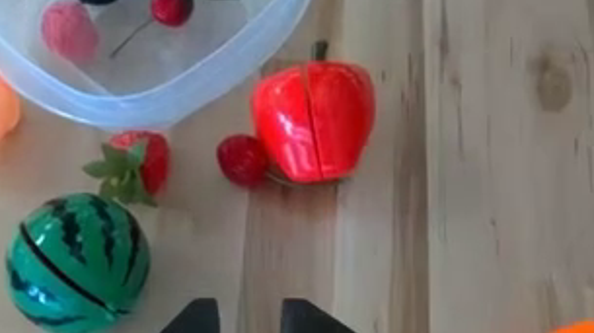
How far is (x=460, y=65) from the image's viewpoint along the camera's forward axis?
1.174 feet

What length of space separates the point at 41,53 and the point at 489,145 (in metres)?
0.246

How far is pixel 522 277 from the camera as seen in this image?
30.6 cm

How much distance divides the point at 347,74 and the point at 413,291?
0.104m

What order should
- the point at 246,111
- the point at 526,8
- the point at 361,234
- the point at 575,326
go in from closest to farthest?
the point at 575,326
the point at 361,234
the point at 246,111
the point at 526,8

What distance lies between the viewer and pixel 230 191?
31.7 centimetres

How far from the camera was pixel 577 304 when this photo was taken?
302mm

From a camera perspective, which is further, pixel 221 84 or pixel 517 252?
pixel 221 84

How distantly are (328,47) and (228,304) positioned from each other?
0.154m

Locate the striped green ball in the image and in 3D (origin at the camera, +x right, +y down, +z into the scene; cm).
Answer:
(78, 261), at (-8.6, 3.7, 23.8)

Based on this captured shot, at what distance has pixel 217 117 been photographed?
336 millimetres

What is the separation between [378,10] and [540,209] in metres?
0.139

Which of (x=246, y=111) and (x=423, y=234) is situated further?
(x=246, y=111)

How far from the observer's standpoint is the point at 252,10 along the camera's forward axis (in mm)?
368

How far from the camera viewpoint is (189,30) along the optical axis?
36.0 cm

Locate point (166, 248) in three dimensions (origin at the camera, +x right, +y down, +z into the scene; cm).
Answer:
(-6.4, 4.0, 30.1)

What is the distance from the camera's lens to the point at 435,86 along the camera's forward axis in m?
0.351

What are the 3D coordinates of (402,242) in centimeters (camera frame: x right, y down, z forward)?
(4.9, 3.7, 31.0)
